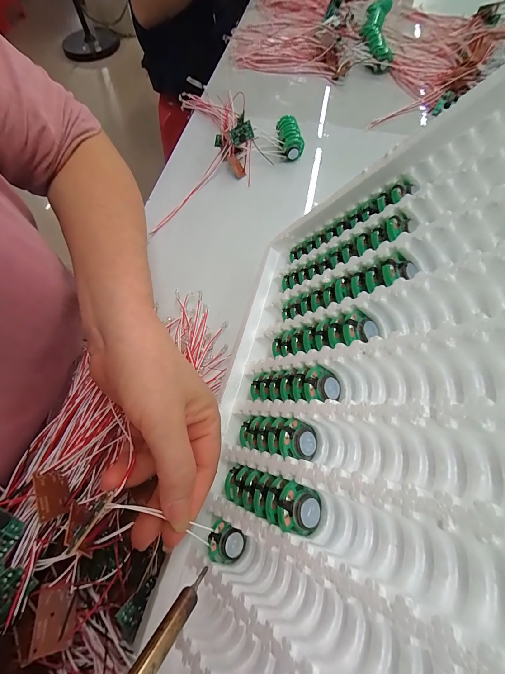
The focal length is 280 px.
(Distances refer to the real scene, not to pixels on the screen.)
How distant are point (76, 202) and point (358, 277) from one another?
21.7 centimetres

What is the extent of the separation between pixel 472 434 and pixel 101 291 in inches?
7.87

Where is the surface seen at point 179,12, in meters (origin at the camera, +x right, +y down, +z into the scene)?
(-0.193, -0.851, 0.721)

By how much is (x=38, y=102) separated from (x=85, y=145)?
0.04m

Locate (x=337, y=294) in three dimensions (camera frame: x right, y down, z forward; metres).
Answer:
(0.055, -0.028, 0.189)

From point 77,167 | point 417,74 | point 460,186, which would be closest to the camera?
point 460,186

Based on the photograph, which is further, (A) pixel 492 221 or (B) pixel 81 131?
(B) pixel 81 131

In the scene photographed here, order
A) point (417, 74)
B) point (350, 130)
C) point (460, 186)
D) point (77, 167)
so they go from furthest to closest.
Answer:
point (417, 74) → point (350, 130) → point (77, 167) → point (460, 186)

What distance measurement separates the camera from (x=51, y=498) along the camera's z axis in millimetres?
165

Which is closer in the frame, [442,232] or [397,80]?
[442,232]

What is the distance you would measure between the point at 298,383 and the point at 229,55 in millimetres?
606

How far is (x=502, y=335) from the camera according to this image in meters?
0.11

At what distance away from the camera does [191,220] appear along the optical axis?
0.48 meters

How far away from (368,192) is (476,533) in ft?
0.67

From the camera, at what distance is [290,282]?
0.24 meters

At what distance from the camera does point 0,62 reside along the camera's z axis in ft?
0.55

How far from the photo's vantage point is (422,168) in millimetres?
184

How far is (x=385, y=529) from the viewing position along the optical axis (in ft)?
0.40

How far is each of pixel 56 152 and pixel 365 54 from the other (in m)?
0.52

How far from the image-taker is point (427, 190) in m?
0.17

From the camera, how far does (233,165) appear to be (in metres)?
0.36

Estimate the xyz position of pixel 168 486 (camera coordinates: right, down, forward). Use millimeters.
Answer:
(-45, 79, 147)

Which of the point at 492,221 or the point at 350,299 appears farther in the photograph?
the point at 350,299
